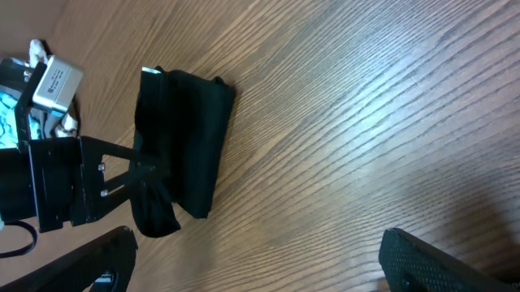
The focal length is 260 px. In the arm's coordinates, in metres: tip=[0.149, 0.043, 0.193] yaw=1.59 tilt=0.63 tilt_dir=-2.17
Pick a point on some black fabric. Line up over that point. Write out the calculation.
Black fabric: at (184, 102)
Where the gripper would land: (361, 165)
Error right in the image ≈ -0.243 m
Error up in the image ≈ 0.074 m
Image right, in the arm's axes = (cos(yaw), sin(yaw)) = (cos(1.59), sin(1.59)) = (-0.019, 1.000)
Image up, in the arm's axes = (-sin(yaw), cos(yaw)) = (-1.000, -0.019)
Move = error right * image right + error up * image up = -0.243 * (-0.019, 1.000) + 0.074 * (-1.000, -0.019) = (-0.069, -0.244) m
Target = tip + move = (0.149, 0.043) + (-0.069, -0.244) = (0.080, -0.201) m
Length of the move = sqrt((-0.069)^2 + (-0.244)^2) = 0.254 m
Lined up to begin with (within 0.02 m)? 0.254 >= 0.02, so no
